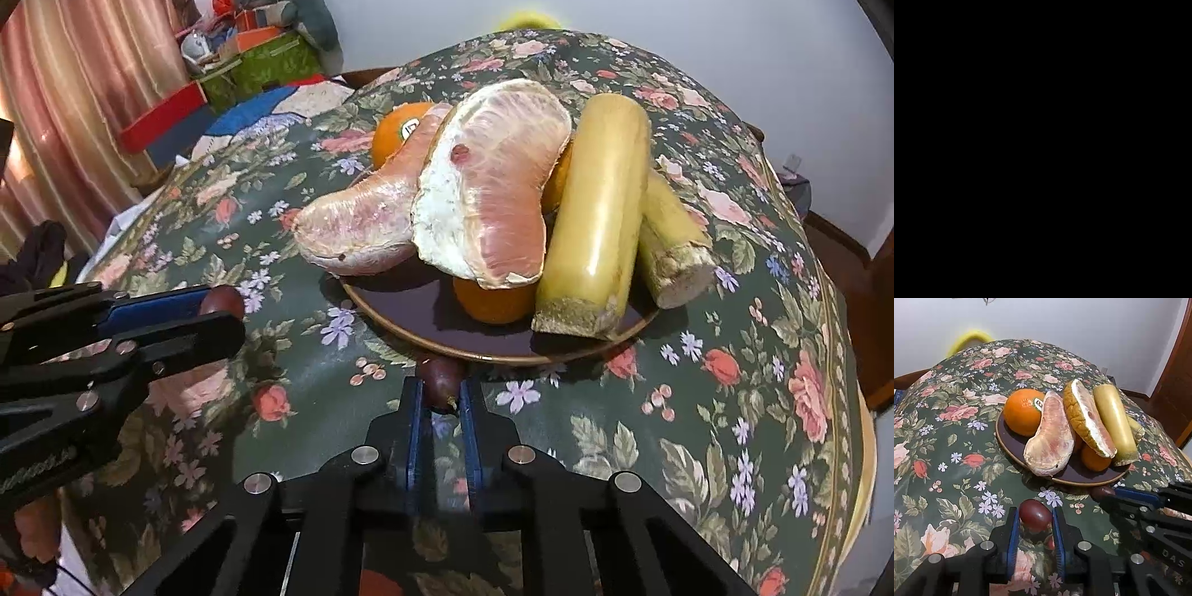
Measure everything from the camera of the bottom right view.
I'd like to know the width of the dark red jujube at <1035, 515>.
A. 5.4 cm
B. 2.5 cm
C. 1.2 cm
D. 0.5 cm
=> B
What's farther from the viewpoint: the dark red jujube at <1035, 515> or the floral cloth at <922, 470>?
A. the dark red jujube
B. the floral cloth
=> B
